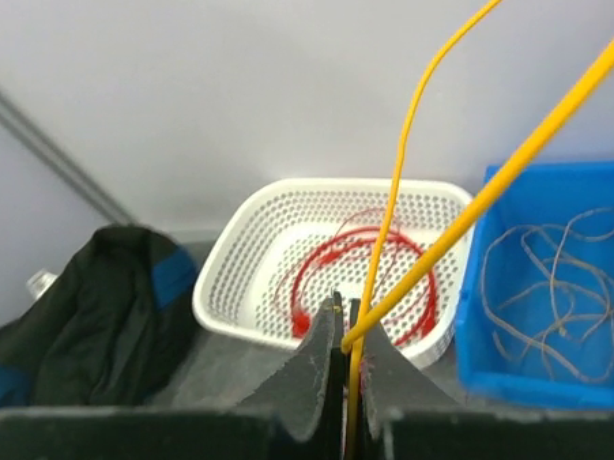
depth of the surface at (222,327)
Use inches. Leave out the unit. 25.8
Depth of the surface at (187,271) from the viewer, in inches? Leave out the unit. 29.6
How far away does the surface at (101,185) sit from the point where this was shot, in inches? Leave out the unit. 36.6
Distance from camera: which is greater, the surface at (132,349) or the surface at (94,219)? surface at (94,219)
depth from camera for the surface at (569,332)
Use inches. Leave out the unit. 21.3
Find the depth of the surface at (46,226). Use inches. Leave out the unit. 34.1
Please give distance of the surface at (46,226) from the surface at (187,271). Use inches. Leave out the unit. 10.8
